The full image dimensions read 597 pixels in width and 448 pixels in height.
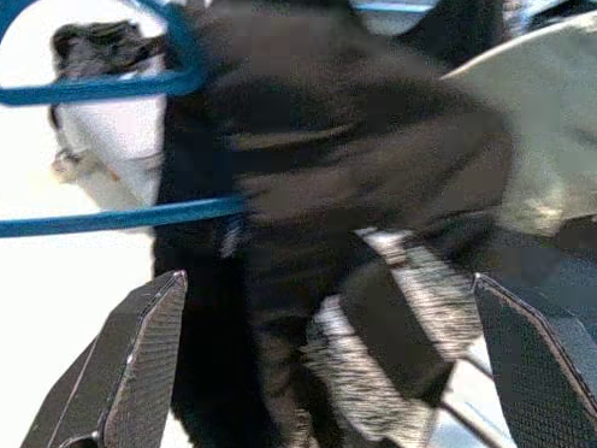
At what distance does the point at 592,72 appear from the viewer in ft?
1.34

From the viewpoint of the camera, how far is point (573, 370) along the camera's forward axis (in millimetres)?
76

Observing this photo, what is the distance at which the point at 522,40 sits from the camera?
0.41 meters

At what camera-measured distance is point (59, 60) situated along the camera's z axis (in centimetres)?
104.2

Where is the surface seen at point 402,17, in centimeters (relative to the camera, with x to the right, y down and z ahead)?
(12.0, -23.8, 56.3)

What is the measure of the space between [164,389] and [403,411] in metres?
0.20

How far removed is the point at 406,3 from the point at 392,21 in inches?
0.94

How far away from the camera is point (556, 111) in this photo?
43.4 cm

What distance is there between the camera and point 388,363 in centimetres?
24.2

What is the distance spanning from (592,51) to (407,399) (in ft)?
1.08

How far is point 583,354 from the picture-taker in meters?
0.08

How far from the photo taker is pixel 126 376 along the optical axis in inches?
2.93

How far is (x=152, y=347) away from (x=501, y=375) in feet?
0.23

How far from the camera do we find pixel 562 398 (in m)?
0.08

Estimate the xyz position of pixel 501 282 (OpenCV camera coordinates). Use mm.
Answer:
(42, 12, 102)

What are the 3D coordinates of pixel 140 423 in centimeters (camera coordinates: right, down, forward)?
(-2.6, 3.2, 7.8)

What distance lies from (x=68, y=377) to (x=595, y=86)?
0.46 metres
